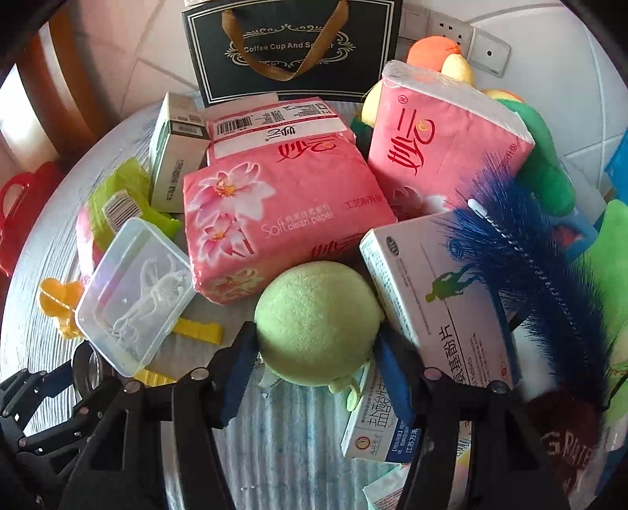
**At which pixel can you see the green plush ball, and how far away, in meters?**
[318, 322], 0.098 meters

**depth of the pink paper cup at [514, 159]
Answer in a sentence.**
There isn't a pink paper cup in this view.

